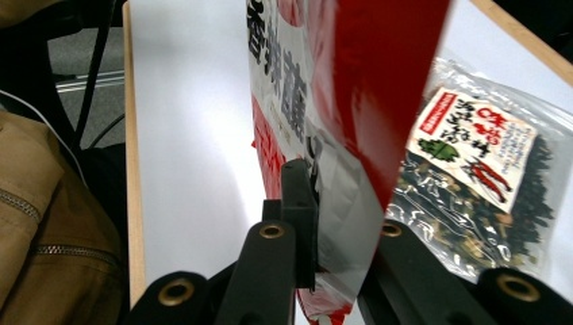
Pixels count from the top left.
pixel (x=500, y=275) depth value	5.7 cm
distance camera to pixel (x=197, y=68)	34.2 cm
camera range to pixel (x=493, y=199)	23.7 cm
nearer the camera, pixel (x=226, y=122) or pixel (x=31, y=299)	Pixel (x=31, y=299)
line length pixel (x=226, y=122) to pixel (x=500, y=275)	27.1 cm
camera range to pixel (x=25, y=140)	25.5 cm
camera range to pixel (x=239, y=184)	26.2 cm
